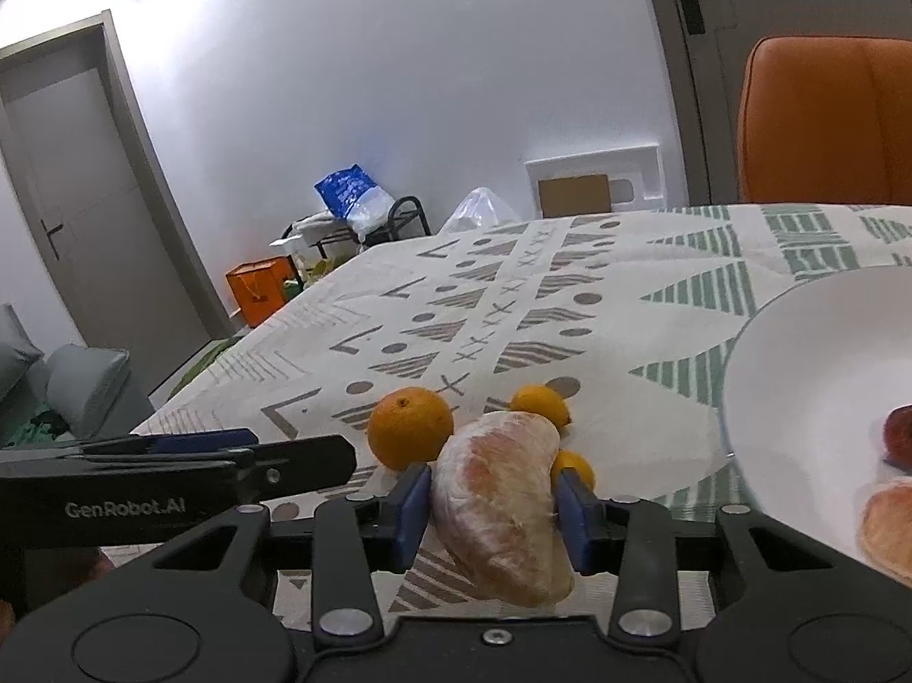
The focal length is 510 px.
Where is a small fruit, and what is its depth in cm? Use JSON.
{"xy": [525, 396], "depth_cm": 24.1}
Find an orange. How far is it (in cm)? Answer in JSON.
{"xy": [412, 424], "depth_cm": 23.0}
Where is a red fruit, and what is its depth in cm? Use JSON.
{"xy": [910, 431], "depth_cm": 14.4}
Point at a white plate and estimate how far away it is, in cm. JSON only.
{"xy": [849, 347], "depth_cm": 20.2}
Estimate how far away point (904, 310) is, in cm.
19.5
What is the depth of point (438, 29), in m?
1.507
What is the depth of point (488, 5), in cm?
140.2
